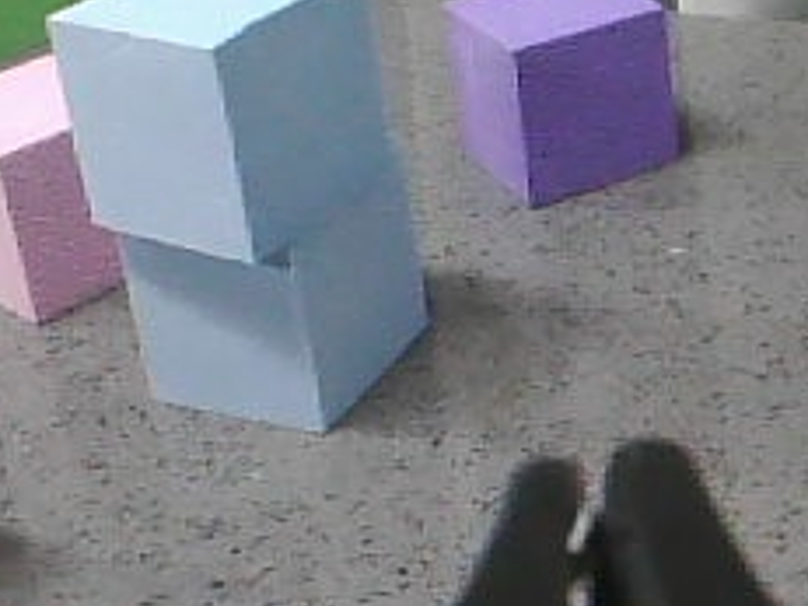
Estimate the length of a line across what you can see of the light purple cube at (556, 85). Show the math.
Actual span ≈ 7.7 cm
Edge pixels: (464, 109), (671, 57)
Span in the image = √((671 - 464)² + (109 - 57)²) = 213 px
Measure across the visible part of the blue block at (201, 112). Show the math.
Actual span ≈ 8.2 cm
Edge pixels: (78, 140), (378, 74)
Span in the image = √((378 - 78)² + (140 - 74)²) = 307 px
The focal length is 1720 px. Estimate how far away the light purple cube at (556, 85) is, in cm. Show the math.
Distance = focal length × actual span / span in the image = 1720 × 7.7 / 213 = 62.2 cm
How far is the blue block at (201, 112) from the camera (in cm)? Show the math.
Distance = focal length × actual span / span in the image = 1720 × 8.2 / 307 = 45.9 cm
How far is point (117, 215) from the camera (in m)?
0.468
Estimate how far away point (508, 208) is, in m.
0.597
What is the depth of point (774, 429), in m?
0.465
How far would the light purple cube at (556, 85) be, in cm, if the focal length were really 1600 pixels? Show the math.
Distance = focal length × actual span / span in the image = 1600 × 7.7 / 213 = 57.8 cm
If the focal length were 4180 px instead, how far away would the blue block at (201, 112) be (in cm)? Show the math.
Distance = focal length × actual span / span in the image = 4180 × 8.2 / 307 = 111.6 cm
